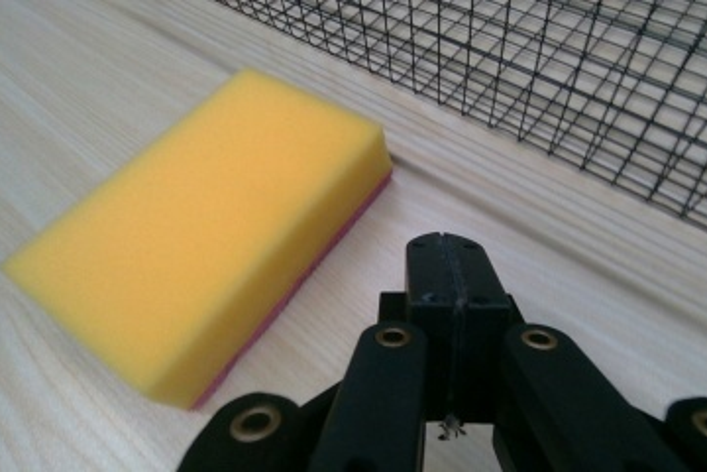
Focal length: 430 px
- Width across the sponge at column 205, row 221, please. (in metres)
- 0.073m.
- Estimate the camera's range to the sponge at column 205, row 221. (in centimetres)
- 13.7cm.
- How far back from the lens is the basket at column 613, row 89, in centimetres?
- 18.7cm.
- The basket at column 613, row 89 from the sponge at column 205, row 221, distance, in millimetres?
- 176mm.
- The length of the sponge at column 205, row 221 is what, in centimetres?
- 10.8cm.
